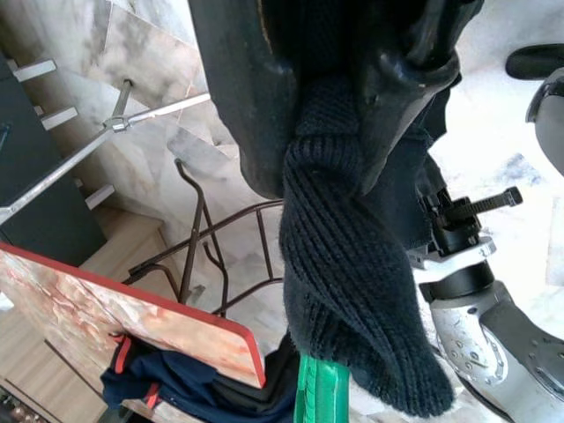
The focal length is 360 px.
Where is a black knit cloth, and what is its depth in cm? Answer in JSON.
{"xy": [349, 286], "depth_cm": 5.5}
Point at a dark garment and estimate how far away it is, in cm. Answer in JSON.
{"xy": [147, 374], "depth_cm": 77.7}
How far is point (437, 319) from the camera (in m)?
0.30
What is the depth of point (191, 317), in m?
0.64
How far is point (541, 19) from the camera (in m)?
0.70
